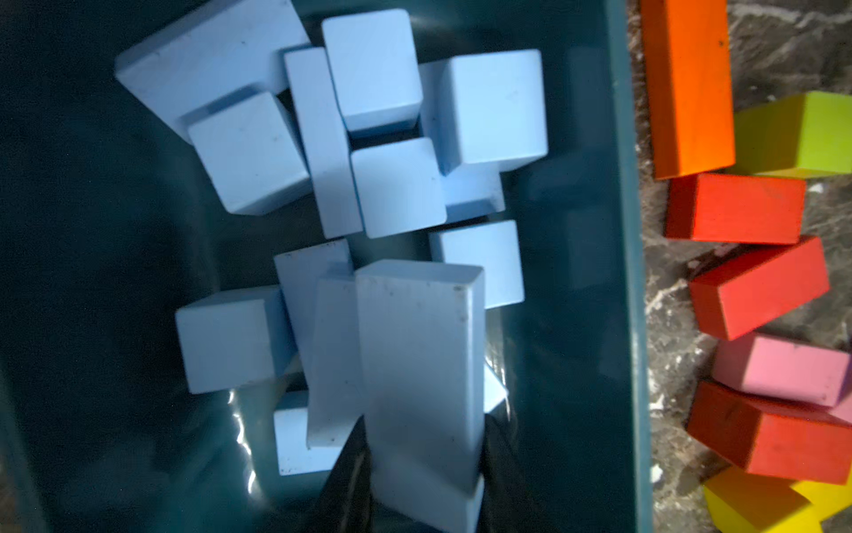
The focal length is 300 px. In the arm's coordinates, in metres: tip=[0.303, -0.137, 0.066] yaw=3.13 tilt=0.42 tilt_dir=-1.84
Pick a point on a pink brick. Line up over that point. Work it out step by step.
Pink brick: pixel (764, 365)
Spot straight below the gripper: (419, 427)
Gap right in the picture ≈ 0.182 m
Gap up in the picture ≈ -0.004 m
Picture right, in the arm's axes = (cos(yaw), sin(yaw)) = (cos(3.13), sin(3.13)) = (-1.000, 0.012)
Picture up, in the arm's axes = (-sin(yaw), cos(yaw)) = (-0.012, -1.000)
Move = gap right · picture right + gap up · picture up = 0.182 · (-1.000, 0.012) + (-0.004) · (-0.012, -1.000) = (-0.182, 0.006) m
Target = tip + move = (0.303, -0.137) + (-0.182, 0.006) = (0.121, -0.131) m
Distance to move = √((-0.182)² + 0.006²) = 0.182 m
Lined up before moving (within 0.02 m)? 0.182 ≥ 0.02, so no
